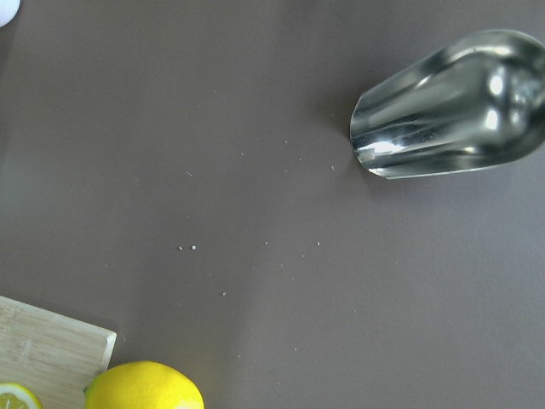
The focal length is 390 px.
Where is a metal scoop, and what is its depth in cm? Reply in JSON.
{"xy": [452, 106], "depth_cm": 30.0}
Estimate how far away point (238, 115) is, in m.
0.33
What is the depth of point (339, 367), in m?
0.33
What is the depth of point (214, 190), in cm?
33.2
